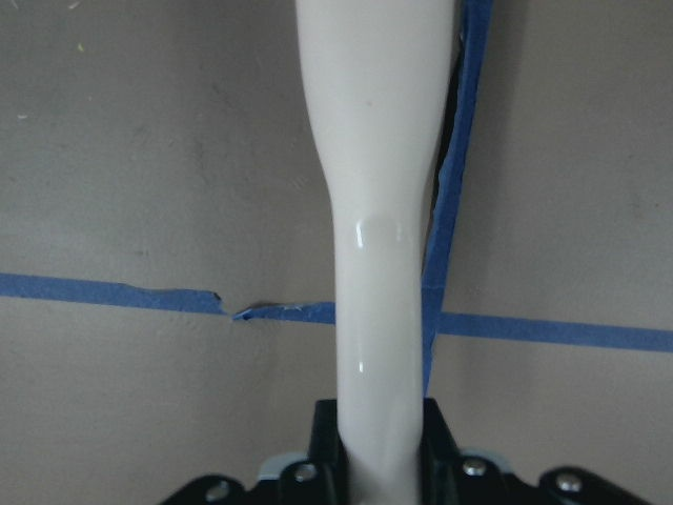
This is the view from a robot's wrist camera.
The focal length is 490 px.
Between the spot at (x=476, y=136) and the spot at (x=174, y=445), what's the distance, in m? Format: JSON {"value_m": 0.18}
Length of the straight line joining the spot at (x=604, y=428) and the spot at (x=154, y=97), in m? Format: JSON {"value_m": 0.23}
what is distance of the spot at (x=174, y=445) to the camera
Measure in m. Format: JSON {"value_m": 0.22}
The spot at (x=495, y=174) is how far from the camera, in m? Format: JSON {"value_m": 0.18}
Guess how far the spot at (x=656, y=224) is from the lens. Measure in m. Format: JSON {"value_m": 0.18}
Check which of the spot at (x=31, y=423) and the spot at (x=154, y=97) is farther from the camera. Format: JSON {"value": "spot at (x=31, y=423)"}
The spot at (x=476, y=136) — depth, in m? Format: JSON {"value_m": 0.17}
